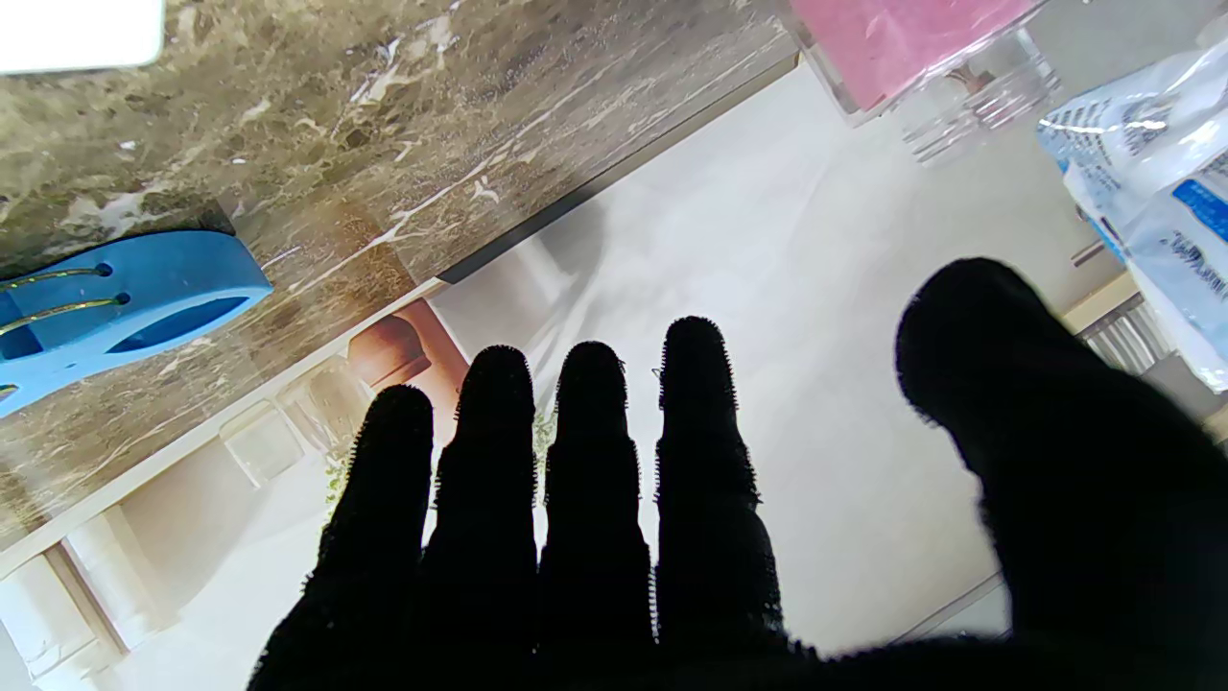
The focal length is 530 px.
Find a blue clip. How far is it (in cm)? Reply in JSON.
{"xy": [147, 291], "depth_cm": 17.5}
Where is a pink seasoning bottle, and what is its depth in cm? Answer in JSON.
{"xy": [935, 60], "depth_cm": 17.0}
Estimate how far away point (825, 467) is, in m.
0.624
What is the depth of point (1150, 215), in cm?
17.2
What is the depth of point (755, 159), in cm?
62.3
